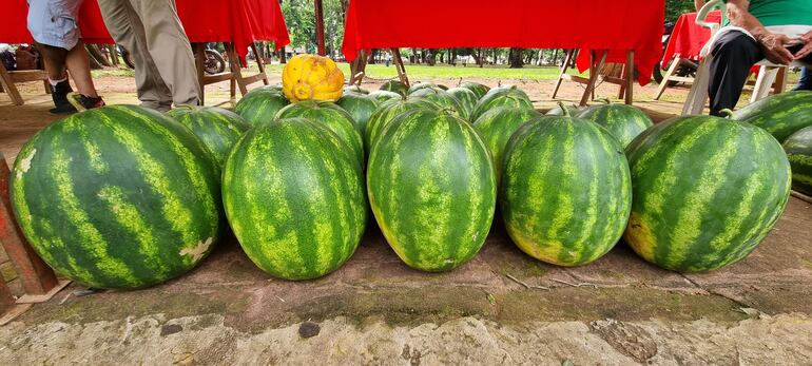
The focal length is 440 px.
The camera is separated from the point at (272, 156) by 67 cm.
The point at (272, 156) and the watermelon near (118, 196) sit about 23 cm from each other.
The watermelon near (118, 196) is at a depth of 64 cm.
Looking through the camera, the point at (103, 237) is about 65 cm away.
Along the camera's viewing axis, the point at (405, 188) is 68 cm out.
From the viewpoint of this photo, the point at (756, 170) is 67 cm away.
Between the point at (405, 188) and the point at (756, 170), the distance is 54 cm.
